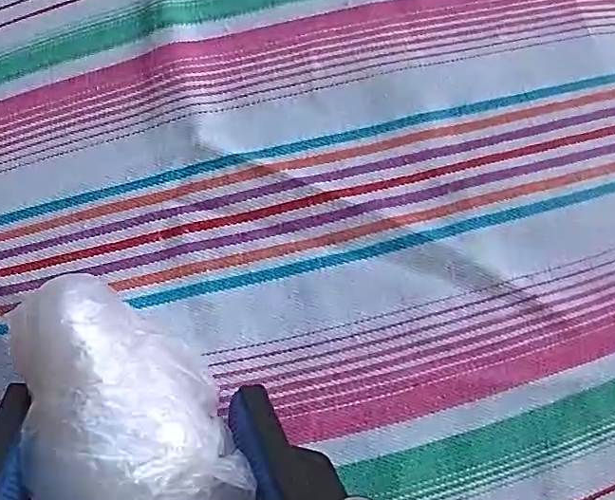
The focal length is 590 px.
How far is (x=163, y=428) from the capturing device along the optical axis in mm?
93

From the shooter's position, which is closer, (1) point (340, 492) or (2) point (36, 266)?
(1) point (340, 492)

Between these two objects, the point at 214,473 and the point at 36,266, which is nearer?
the point at 214,473

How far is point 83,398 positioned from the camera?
0.298 feet

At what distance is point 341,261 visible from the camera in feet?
0.46

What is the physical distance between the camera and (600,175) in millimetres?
147

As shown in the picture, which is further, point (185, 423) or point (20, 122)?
point (20, 122)

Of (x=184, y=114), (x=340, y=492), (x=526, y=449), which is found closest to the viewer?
(x=340, y=492)

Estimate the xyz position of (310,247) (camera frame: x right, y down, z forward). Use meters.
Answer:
(0.001, -0.001, 0.141)

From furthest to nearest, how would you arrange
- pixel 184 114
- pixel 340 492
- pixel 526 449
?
pixel 184 114 → pixel 526 449 → pixel 340 492

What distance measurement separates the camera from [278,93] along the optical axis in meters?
0.15

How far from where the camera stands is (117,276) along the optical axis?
0.14 metres

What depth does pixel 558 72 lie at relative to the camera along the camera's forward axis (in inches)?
6.15

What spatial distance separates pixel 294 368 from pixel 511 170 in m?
0.07

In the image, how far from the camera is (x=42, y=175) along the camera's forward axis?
144 millimetres

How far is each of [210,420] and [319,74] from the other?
96 mm

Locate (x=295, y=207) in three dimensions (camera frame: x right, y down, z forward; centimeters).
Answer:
(-0.3, -1.0, 14.3)

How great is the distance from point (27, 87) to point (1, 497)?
0.12m

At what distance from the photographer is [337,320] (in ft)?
0.45

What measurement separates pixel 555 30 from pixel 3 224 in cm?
17.2

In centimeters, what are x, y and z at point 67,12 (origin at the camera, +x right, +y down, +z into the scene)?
(-7.1, -7.5, 16.1)

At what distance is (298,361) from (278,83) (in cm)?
7.3

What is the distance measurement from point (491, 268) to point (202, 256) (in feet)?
0.23
